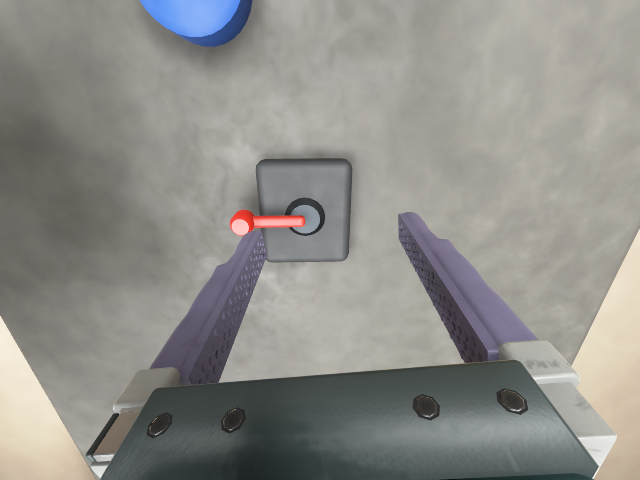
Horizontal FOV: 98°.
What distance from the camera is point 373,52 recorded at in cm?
30.9

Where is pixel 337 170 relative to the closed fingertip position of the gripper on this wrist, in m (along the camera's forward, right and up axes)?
(0.165, 0.015, 0.080)

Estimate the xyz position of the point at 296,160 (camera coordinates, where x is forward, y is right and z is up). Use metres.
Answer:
(0.337, -0.029, 0.097)

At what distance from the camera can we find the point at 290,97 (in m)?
0.325

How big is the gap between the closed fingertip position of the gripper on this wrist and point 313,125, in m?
0.218

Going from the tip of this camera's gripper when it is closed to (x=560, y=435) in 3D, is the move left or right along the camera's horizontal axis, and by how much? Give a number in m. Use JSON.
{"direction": "right", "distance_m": 0.032}

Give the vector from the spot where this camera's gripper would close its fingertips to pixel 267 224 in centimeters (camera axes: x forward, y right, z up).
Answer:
(16.9, -7.0, 1.6)

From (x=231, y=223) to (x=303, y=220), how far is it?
0.085 metres

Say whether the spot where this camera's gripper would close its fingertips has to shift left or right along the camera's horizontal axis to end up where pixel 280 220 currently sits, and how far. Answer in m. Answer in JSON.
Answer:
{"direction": "left", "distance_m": 0.054}

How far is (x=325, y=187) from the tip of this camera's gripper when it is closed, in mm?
183

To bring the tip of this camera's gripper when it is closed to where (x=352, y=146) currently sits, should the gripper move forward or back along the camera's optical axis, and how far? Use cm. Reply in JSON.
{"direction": "forward", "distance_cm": 18.1}

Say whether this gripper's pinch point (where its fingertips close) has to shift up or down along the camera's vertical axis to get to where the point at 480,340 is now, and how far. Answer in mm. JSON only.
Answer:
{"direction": "down", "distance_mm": 31}

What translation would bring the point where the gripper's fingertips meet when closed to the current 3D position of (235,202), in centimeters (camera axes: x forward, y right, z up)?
(20.6, -12.0, 4.7)

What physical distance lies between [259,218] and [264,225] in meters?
0.010

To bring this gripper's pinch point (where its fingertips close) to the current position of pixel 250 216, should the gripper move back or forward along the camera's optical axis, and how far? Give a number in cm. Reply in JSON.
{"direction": "forward", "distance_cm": 16.3}

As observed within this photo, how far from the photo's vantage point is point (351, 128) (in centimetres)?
34.0

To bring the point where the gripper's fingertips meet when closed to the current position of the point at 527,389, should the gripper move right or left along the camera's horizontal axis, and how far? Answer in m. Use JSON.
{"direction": "right", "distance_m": 0.032}

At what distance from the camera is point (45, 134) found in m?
0.334

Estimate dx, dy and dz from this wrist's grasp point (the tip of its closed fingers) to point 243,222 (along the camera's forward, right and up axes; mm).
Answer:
(154, -95, 17)
